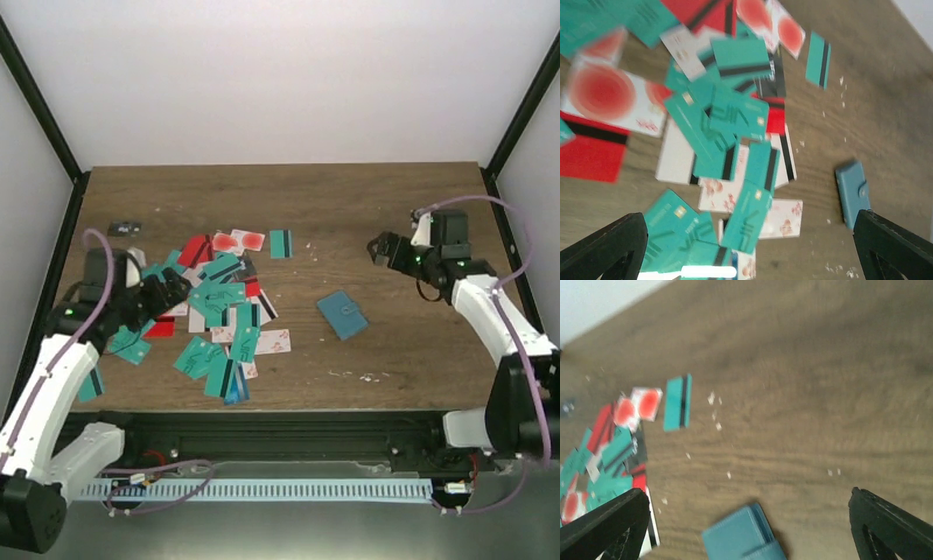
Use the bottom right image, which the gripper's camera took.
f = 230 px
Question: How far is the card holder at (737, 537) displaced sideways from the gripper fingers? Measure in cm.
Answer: Left: 1.0 centimeters

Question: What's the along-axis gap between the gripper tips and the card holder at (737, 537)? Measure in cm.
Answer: 9.1 centimeters

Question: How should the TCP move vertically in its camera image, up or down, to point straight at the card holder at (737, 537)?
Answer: Down

